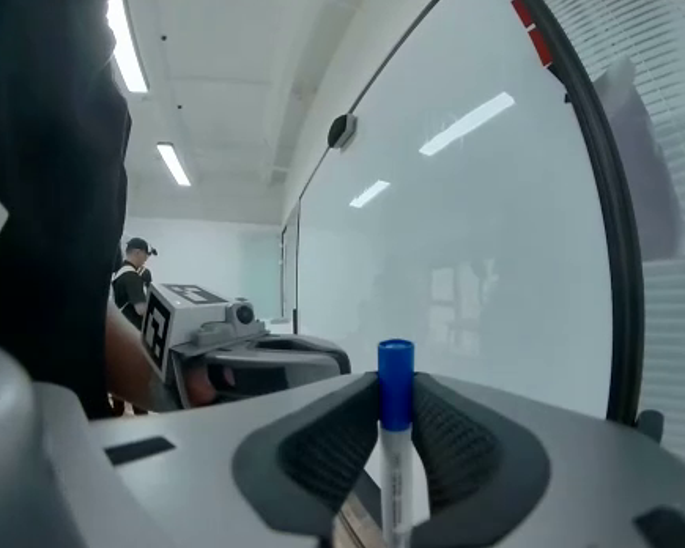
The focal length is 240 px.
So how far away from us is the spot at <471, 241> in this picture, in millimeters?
Roughly 232 mm

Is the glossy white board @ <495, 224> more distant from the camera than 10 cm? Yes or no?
Yes

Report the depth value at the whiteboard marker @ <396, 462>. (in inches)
Roughly 4.2 in

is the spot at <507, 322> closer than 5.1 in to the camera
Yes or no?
No

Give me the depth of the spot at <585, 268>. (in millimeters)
Roughly 120 mm

